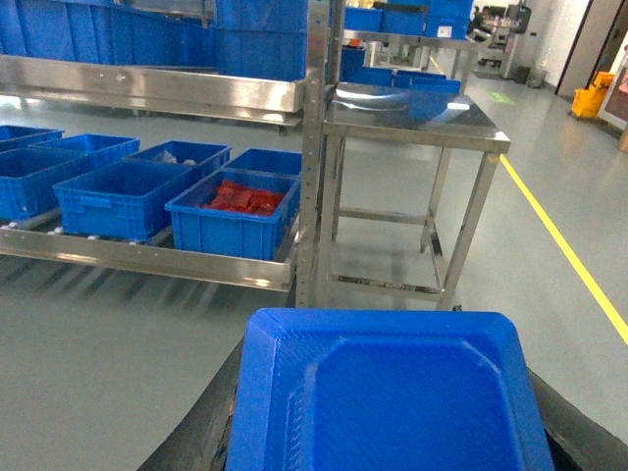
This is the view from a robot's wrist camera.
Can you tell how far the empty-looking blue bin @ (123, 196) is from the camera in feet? 4.2 feet
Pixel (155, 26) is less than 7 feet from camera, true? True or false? True
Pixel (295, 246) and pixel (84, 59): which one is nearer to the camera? Pixel (84, 59)
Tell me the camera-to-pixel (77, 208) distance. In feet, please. 4.3 feet
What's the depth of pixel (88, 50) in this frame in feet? 3.4 feet
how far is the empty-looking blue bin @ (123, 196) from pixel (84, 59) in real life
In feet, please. 1.3 feet
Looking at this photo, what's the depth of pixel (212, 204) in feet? 4.9 feet
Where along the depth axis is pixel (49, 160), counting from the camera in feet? 5.5 feet
